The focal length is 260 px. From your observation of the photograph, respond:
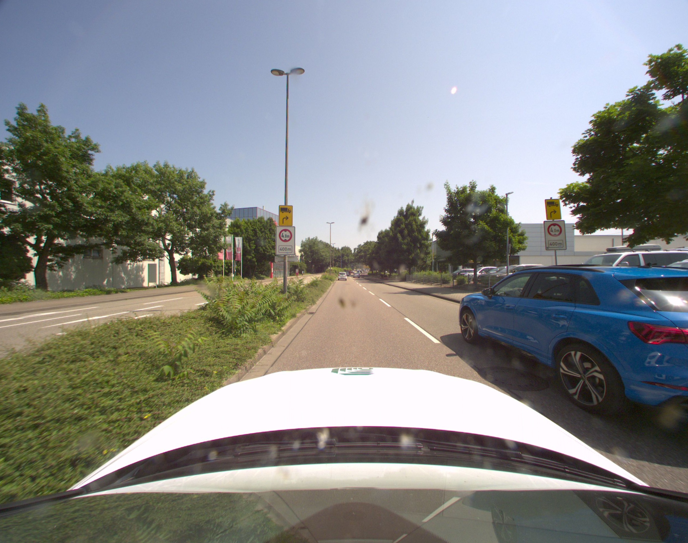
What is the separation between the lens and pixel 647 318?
2.30m

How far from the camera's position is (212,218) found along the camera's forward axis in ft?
98.0

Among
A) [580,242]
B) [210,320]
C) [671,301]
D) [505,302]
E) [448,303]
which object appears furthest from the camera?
[580,242]

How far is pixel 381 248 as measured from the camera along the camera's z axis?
4724 centimetres

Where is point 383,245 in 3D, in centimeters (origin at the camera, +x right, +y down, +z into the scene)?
(622, -441, 4625)

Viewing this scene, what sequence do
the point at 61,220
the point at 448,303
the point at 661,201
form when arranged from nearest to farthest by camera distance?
the point at 661,201 < the point at 448,303 < the point at 61,220

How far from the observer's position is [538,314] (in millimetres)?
3428

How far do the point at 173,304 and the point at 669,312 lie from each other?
54.3 ft

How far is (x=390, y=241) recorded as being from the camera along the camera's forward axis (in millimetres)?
38763

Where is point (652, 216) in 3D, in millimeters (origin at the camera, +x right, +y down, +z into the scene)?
(8568, -1489, 7270)

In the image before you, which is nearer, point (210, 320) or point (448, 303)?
point (210, 320)

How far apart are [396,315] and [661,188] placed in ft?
25.1

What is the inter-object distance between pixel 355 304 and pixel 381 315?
3.17 metres

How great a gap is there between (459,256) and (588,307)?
1687 centimetres

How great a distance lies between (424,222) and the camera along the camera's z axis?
3764 cm

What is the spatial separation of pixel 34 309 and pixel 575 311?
19525mm

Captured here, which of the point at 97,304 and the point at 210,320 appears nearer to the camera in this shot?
the point at 210,320

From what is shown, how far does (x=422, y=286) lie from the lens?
24.2 metres

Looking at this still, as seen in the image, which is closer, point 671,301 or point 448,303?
point 671,301

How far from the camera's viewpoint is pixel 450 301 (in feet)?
43.6

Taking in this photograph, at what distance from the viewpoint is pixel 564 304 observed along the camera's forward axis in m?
3.16

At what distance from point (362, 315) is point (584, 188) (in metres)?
9.17

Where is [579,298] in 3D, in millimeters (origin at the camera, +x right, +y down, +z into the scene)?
(2994, 368, 3346)
